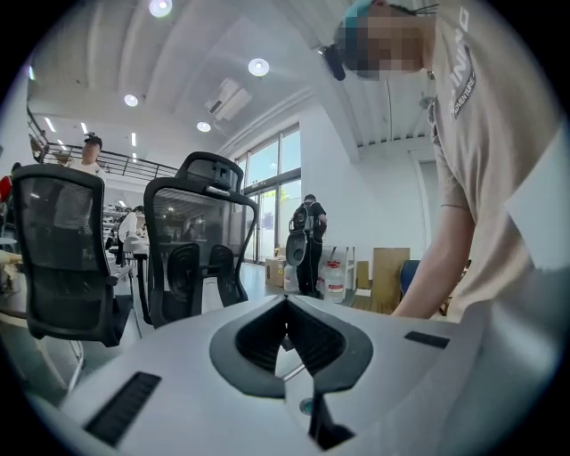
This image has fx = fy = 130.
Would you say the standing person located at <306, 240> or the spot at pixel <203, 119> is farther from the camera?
In terms of distance to the camera, between the standing person located at <306, 240> and the spot at pixel <203, 119> the larger belongs to the spot at pixel <203, 119>.
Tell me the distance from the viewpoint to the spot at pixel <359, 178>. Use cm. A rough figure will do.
Seen from the camera, the spot at pixel <359, 178> lies at a depth of 229 cm.
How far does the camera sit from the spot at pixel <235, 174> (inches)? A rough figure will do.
In camera coordinates, the spot at pixel <235, 174> has a depth of 24 in.
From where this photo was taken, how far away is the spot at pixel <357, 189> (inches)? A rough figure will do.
From the viewpoint of this photo, the spot at pixel <357, 189> is 91 in away.
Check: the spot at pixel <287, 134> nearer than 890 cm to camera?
yes
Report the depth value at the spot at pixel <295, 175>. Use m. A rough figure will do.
Relative to the camera, the spot at pixel <295, 175> sits at a depth of 3.51 m.
